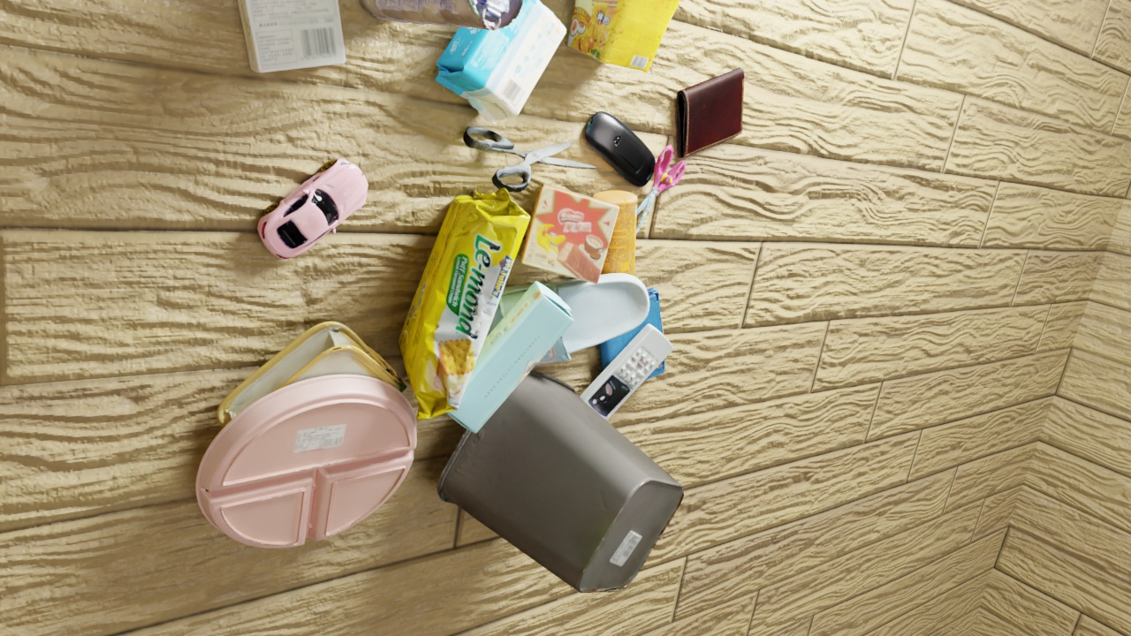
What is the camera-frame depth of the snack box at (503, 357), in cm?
91.2
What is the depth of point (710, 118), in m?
1.100
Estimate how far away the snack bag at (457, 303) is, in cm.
87.1
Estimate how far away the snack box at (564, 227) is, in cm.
95.8
